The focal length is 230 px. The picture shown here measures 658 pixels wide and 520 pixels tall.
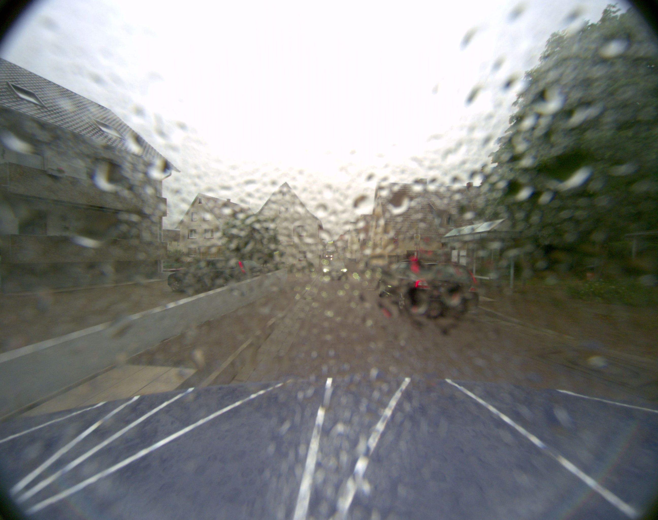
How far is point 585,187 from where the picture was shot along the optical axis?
6.07 meters

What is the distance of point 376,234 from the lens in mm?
28874

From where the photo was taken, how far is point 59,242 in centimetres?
1008

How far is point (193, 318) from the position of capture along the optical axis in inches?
169

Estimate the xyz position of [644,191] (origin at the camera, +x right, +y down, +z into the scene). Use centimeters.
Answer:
(773, -174, 569)

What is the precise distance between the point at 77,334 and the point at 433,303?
828 centimetres

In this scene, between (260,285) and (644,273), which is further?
(644,273)

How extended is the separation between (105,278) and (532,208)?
2063 centimetres

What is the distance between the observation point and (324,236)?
3417 centimetres

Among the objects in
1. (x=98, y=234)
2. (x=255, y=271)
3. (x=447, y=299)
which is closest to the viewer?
(x=447, y=299)

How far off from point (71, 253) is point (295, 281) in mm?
10825

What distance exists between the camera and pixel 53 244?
394 inches

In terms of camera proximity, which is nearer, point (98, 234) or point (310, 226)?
point (98, 234)

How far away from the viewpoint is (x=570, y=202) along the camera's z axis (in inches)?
279

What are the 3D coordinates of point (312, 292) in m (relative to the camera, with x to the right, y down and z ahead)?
(-0.87, 1.45, 11.19)

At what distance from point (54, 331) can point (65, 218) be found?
9569 millimetres

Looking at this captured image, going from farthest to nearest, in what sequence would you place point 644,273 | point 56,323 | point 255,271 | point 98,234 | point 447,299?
1. point 644,273
2. point 98,234
3. point 255,271
4. point 56,323
5. point 447,299

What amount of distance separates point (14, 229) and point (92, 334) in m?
9.86

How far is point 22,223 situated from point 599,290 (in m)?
22.5

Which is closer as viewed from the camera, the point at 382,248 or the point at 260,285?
the point at 260,285

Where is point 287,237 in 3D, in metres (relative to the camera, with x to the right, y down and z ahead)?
(-4.92, -2.84, 26.37)

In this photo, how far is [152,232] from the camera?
15.1 m

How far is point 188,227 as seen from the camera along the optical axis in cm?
3500
